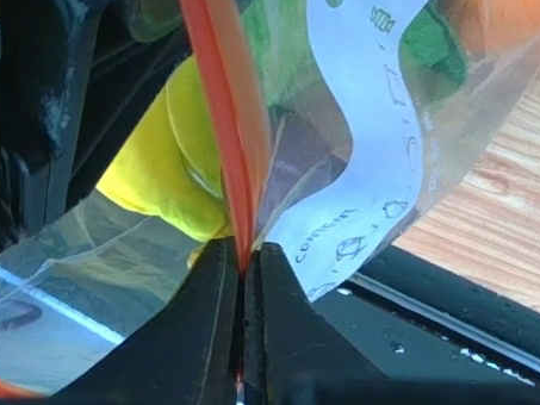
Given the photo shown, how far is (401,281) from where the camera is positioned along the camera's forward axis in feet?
1.387

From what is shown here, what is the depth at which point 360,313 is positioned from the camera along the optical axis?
1.441 feet

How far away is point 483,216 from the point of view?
383 millimetres

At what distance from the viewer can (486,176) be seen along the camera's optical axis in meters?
0.373

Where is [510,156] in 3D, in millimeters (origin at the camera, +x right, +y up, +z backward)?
(113, 22, -364)

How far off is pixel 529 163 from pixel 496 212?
0.102ft

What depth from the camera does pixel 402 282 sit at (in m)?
0.423

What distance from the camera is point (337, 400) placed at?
3.5 cm

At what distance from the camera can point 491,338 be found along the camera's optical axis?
0.416 meters

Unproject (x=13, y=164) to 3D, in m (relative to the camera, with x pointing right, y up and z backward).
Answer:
(-0.046, 0.007, -0.136)

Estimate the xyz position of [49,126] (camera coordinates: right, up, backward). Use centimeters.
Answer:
(-3.8, 1.3, -13.0)

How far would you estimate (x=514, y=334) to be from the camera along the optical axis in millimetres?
409

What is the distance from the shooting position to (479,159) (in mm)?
367
